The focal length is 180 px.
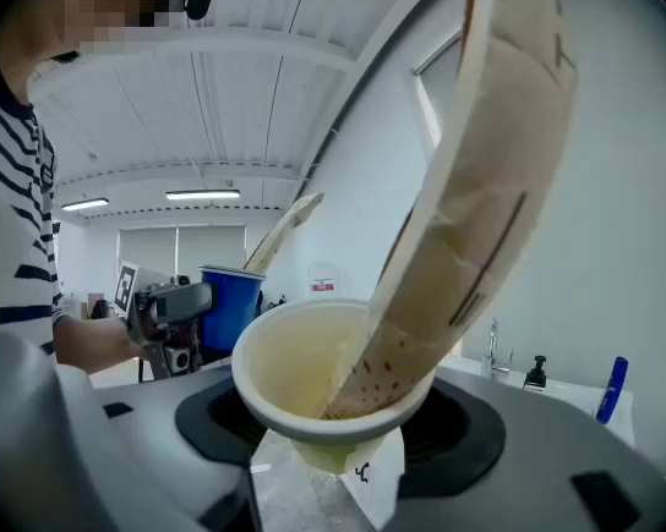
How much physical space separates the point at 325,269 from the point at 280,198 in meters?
2.653

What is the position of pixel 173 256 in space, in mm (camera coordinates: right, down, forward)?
(-3557, -224, 3388)

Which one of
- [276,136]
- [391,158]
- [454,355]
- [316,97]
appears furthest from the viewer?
[276,136]

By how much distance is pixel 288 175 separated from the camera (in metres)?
2.530

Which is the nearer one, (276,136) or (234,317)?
(234,317)

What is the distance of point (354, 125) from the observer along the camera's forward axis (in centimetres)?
137.5

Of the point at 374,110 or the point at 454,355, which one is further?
the point at 374,110

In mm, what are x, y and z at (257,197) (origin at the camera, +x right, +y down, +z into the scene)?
(-1512, -1376, 3450)

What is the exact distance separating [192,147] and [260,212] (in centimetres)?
234.0

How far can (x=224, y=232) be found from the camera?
3807mm

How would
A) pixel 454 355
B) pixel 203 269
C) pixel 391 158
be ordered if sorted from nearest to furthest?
pixel 203 269 → pixel 454 355 → pixel 391 158

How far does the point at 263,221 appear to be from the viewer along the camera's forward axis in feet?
13.359

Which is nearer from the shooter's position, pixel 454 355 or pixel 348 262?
pixel 454 355

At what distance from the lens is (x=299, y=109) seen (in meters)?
1.488

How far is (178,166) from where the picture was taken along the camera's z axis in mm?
1976

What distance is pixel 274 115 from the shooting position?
1.531 metres

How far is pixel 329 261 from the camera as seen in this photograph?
1983mm

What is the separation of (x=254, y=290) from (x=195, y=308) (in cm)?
5.8

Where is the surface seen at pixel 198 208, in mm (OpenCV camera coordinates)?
(-3015, -1296, 3555)

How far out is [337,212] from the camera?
1767mm

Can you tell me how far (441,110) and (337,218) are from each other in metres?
1.223

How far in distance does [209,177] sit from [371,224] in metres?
2.375

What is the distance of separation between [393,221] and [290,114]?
5.190ft
